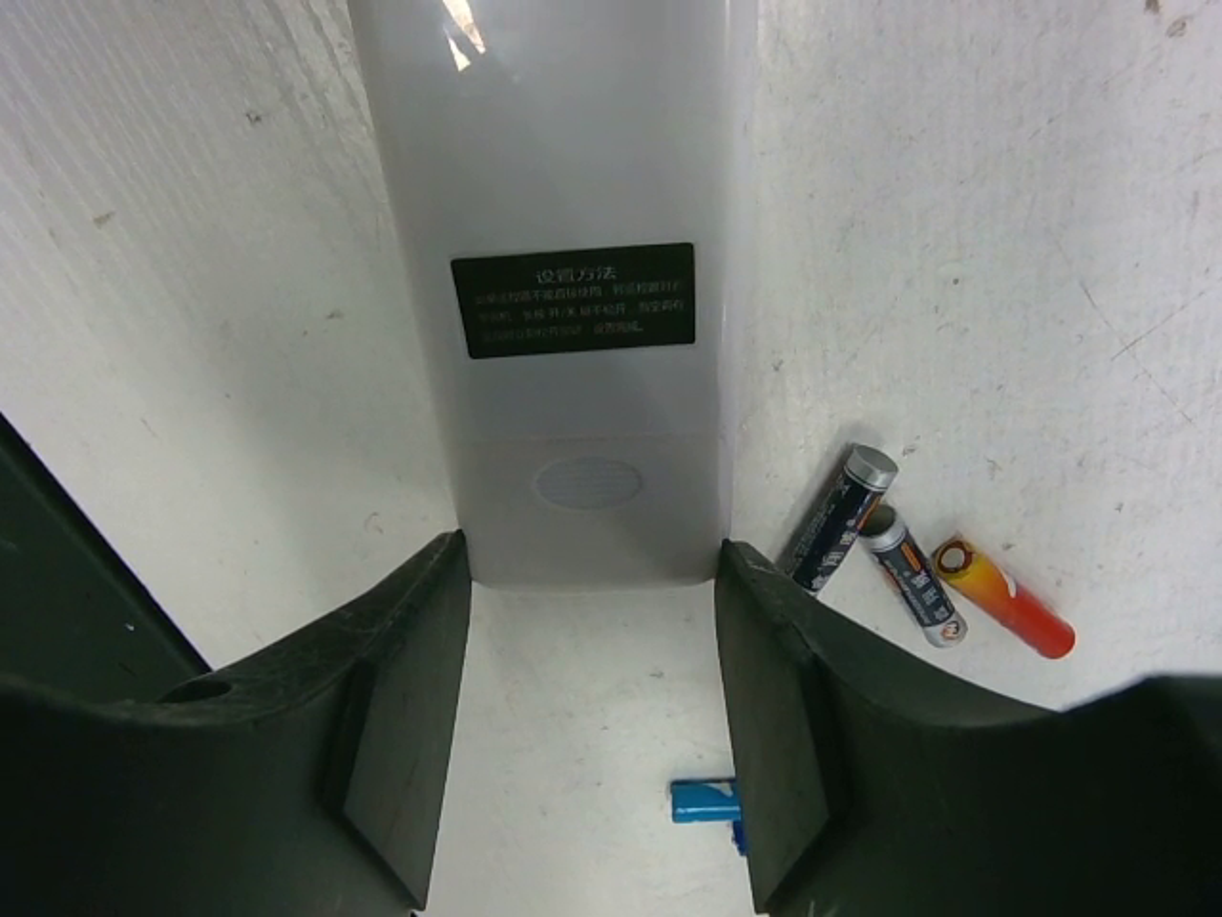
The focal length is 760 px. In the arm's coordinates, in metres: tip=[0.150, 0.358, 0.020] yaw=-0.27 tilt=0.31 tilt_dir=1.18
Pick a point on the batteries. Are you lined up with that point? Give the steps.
Batteries: at (837, 518)
Going straight down, the gripper lands at: (592, 550)
Error right in the picture ~ 0.051 m
Error up in the picture ~ 0.003 m
Picture right, in the arm's axes = (cos(yaw), sin(yaw)) = (cos(-0.27), sin(-0.27)) = (0.964, -0.267)
Picture up, in the arm's axes = (-sin(yaw), cos(yaw)) = (0.267, 0.964)
Move = error right * picture right + error up * picture up = 0.051 * (0.964, -0.267) + 0.003 * (0.267, 0.964) = (0.050, -0.011) m
New position = tip + move = (0.150, 0.358) + (0.050, -0.011) = (0.200, 0.347) m
Length of the move = sqrt(0.050**2 + (-0.011)**2) = 0.051 m
Lined up (within 0.02 m)? 0.051 >= 0.02, so no
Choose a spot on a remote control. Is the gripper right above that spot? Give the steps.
Remote control: at (571, 230)
Going straight down, the gripper lands at: (592, 550)
Error right in the picture ~ -0.002 m
Error up in the picture ~ 0.065 m
Picture right, in the arm's axes = (cos(yaw), sin(yaw)) = (cos(-0.27), sin(-0.27)) = (0.964, -0.267)
Picture up, in the arm's axes = (-sin(yaw), cos(yaw)) = (0.267, 0.964)
Move = error right * picture right + error up * picture up = -0.002 * (0.964, -0.267) + 0.065 * (0.267, 0.964) = (0.015, 0.063) m
New position = tip + move = (0.150, 0.358) + (0.015, 0.063) = (0.165, 0.421) m
Length of the move = sqrt(0.015**2 + 0.063**2) = 0.065 m
Lined up (within 0.02 m)? 0.065 >= 0.02, so no
